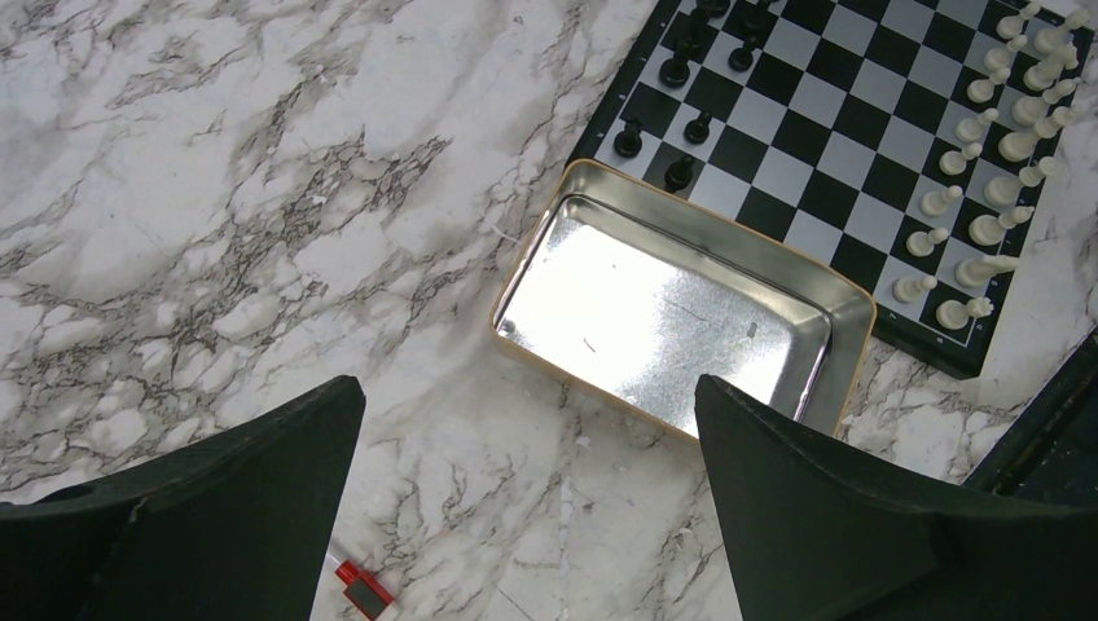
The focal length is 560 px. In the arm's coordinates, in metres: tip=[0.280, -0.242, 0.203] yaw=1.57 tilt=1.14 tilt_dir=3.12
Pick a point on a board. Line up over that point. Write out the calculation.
Board: at (837, 117)
Spot straight below the gripper: (524, 435)
Offset right in the picture ≈ 0.204 m
Offset up in the picture ≈ 0.204 m
Picture right, in the arm's axes = (cos(yaw), sin(yaw)) = (cos(1.57), sin(1.57)) = (0.001, 1.000)
Picture up, in the arm's axes = (-sin(yaw), cos(yaw)) = (-1.000, 0.001)
Move = offset right × picture right + offset up × picture up = 0.204 × (0.001, 1.000) + 0.204 × (-1.000, 0.001) = (-0.204, 0.204) m
Target = tip + move = (0.280, -0.242) + (-0.204, 0.204) = (0.076, -0.038) m
Distance to move = √((-0.204)² + 0.204²) = 0.288 m
Lined up before the move (within 0.02 m)? 0.288 ≥ 0.02, so no
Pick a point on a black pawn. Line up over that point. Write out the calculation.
Black pawn: at (695, 132)
Spot straight below the gripper: (524, 435)
Offset right in the picture ≈ 0.107 m
Offset up in the picture ≈ 0.187 m
Picture right, in the arm's axes = (cos(yaw), sin(yaw)) = (cos(1.57), sin(1.57)) = (0.001, 1.000)
Picture up, in the arm's axes = (-sin(yaw), cos(yaw)) = (-1.000, 0.001)
Move = offset right × picture right + offset up × picture up = 0.107 × (0.001, 1.000) + 0.187 × (-1.000, 0.001) = (-0.187, 0.107) m
Target = tip + move = (0.280, -0.242) + (-0.187, 0.107) = (0.093, -0.135) m
Distance to move = √((-0.187)² + 0.107²) = 0.215 m
Lined up before the move (within 0.02 m)? 0.215 ≥ 0.02, so no
